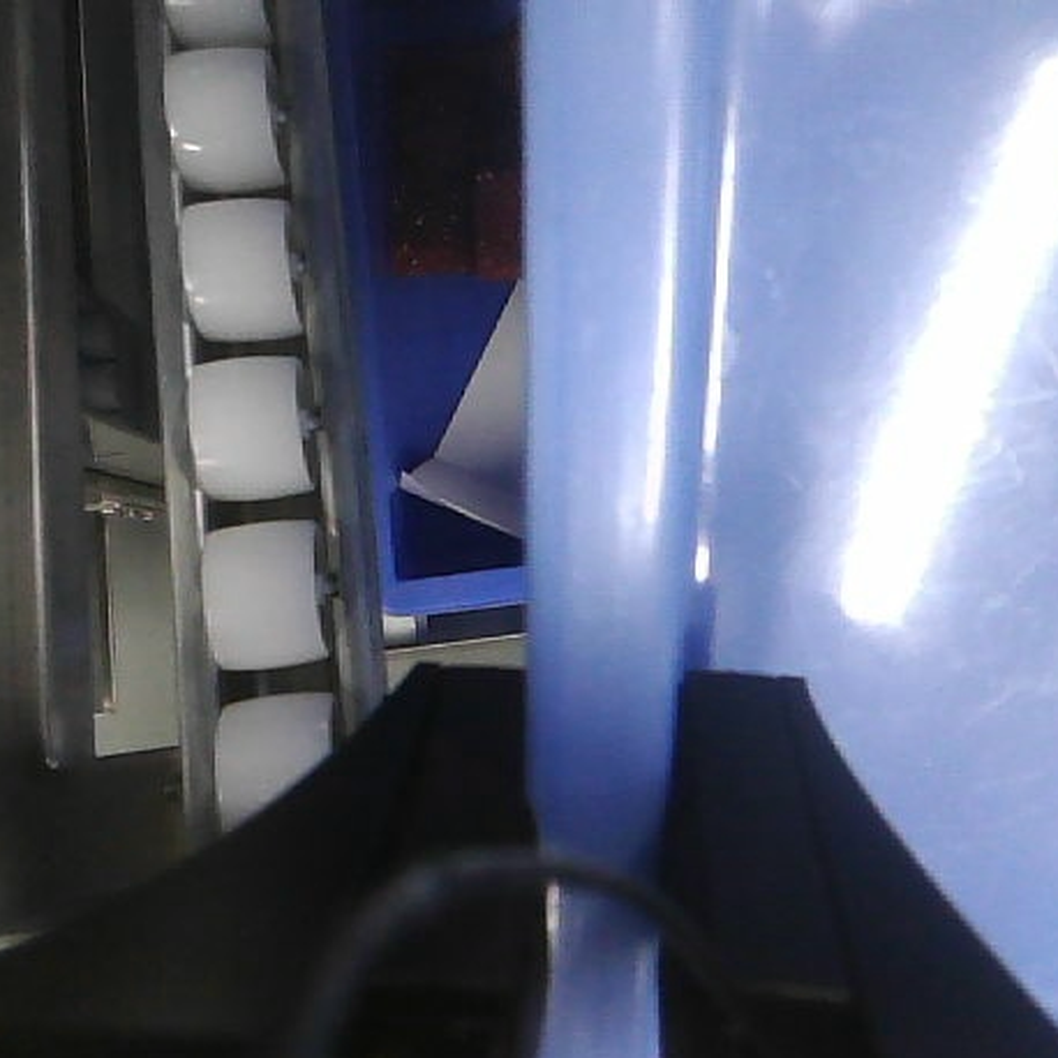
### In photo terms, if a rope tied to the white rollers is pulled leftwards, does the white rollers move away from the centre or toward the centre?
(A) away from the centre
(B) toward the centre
A

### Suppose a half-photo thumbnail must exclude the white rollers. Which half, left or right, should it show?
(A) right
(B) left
A

